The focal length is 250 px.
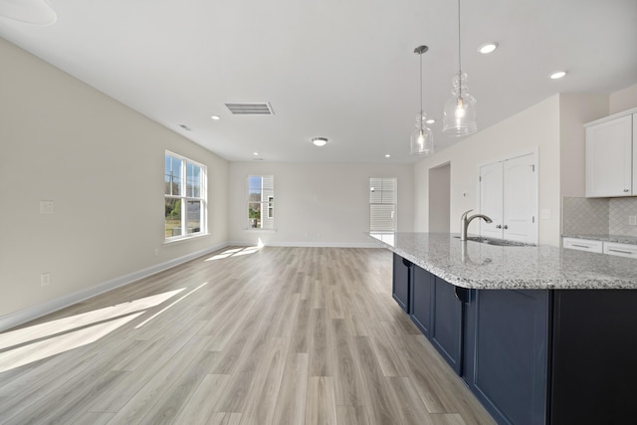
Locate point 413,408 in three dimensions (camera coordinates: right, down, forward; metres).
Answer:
(0.57, 1.18, 1.50)

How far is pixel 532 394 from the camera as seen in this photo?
1113 millimetres

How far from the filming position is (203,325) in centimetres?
253

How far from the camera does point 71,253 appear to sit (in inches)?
118

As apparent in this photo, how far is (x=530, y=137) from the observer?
3684 mm

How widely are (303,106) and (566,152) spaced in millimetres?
3586

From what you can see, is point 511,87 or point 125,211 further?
point 125,211

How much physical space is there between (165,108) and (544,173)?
18.6 ft

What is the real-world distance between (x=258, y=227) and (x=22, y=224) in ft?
18.8

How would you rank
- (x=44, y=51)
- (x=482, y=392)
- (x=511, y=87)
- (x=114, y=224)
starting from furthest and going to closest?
(x=114, y=224) > (x=511, y=87) > (x=44, y=51) > (x=482, y=392)

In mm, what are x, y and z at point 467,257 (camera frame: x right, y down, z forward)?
(905, 272, 1513)

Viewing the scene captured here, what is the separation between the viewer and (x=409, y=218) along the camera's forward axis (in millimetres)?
8094

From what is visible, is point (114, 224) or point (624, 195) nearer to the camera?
point (624, 195)

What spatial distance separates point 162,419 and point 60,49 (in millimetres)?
3433

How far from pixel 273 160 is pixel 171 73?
193 inches

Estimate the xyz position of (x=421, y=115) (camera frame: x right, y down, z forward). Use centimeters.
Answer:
(111, -104, 269)

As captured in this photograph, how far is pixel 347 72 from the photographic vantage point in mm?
2744

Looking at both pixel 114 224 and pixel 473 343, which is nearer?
pixel 473 343

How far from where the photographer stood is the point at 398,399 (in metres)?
1.57

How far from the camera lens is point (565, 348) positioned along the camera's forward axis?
1.04m

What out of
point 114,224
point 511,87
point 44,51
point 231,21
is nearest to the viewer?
point 231,21

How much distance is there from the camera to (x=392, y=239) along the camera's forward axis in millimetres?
2412

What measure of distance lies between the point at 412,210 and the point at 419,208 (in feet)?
1.49
